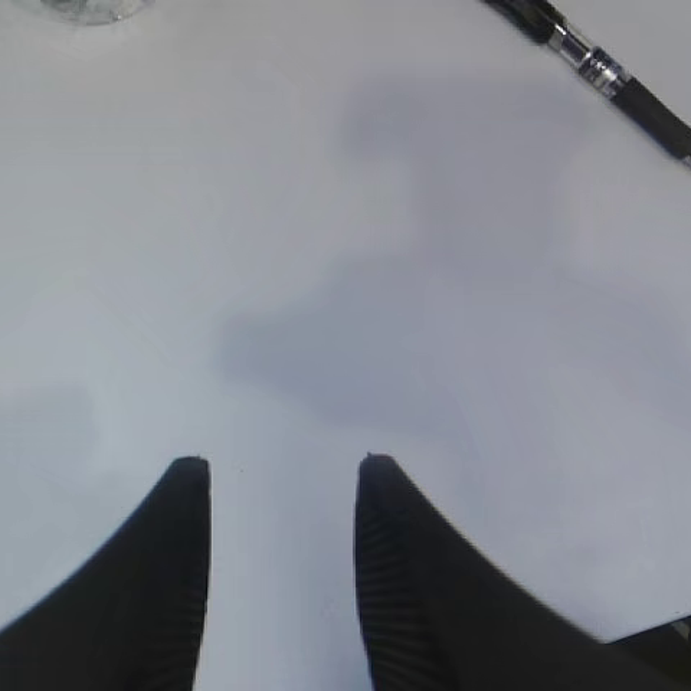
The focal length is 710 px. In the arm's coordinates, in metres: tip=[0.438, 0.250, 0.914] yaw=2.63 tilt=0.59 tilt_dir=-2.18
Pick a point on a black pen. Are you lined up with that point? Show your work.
Black pen: pixel (642, 108)
Going straight down, the gripper lands at: (255, 494)
Offset right in the image ≈ 0.155 m
Offset up in the image ≈ 0.153 m
Image right, in the arm's axes = (cos(yaw), sin(yaw)) = (cos(2.63), sin(2.63)) = (-0.872, 0.490)
Image up, in the arm's axes = (-sin(yaw), cos(yaw)) = (-0.490, -0.872)
Move = offset right × image right + offset up × image up = 0.155 × (-0.872, 0.490) + 0.153 × (-0.490, -0.872) = (-0.210, -0.057) m
Goal = tip + move = (0.438, 0.250) + (-0.210, -0.057) = (0.228, 0.193) m
Distance to move = √((-0.210)² + (-0.057)²) = 0.218 m
Lined up (within 0.02 m)? 0.218 ≥ 0.02, so no
